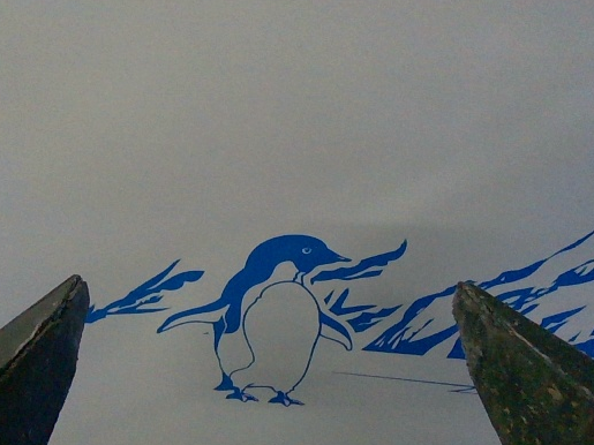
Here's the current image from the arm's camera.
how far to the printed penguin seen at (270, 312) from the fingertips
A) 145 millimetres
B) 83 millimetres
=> A
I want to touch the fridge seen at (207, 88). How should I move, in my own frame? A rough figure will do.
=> 18 millimetres to the left, 14 millimetres up, 108 millimetres forward
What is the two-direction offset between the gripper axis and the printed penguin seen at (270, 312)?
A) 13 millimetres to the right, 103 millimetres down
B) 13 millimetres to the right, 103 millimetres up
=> A
